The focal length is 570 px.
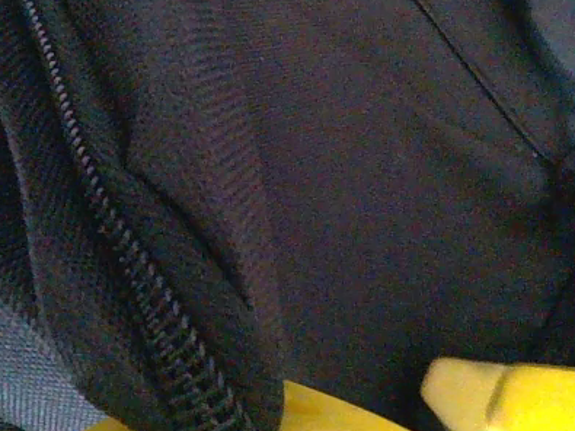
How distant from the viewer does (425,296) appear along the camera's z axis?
0.761 feet

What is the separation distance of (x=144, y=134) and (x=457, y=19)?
180mm

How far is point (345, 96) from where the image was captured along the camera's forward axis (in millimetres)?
196

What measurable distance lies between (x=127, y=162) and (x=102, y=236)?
0.012m

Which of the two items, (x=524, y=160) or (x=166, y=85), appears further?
(x=524, y=160)

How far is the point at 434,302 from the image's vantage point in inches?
9.26

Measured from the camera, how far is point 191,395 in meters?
0.074

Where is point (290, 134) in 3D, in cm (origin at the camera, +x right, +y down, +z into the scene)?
(0.1, -2.5, 18.0)

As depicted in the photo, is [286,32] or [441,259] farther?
[441,259]

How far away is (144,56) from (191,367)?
52 mm

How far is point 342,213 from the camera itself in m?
0.199

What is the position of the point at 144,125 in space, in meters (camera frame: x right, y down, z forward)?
(-0.023, -0.014, 0.090)

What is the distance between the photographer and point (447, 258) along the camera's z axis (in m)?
0.241

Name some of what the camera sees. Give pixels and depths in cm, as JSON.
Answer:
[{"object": "zipper", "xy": [141, 284], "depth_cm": 7.9}]

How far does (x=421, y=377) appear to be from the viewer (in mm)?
230

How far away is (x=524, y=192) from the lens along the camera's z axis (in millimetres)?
272

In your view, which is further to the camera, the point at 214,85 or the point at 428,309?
the point at 428,309

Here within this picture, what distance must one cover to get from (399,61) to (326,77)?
3.9cm
